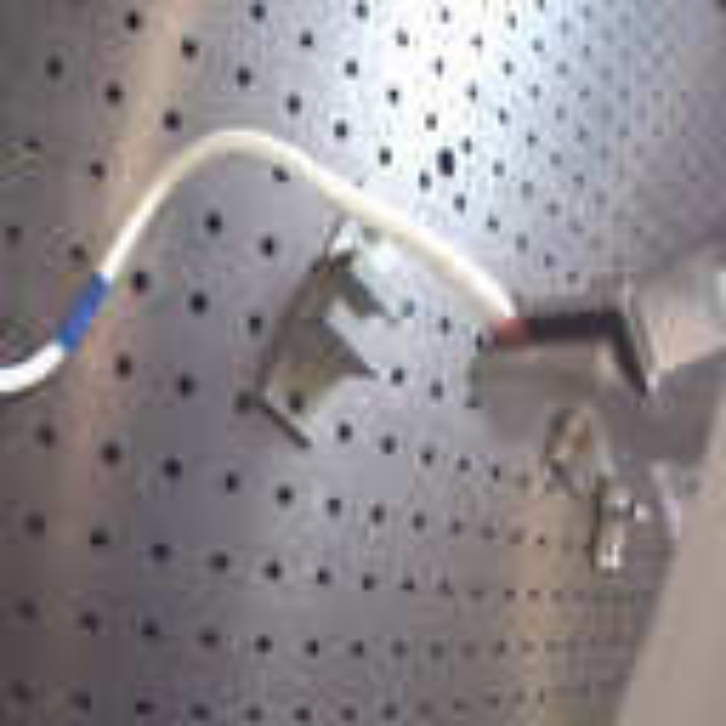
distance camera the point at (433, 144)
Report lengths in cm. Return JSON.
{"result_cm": 29.4}
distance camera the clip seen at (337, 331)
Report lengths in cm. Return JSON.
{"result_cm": 23.0}
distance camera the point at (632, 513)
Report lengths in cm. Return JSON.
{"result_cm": 39.1}
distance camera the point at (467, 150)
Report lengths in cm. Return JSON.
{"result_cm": 31.0}
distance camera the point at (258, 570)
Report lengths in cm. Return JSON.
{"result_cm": 24.2}
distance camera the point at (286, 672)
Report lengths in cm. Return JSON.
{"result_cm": 25.0}
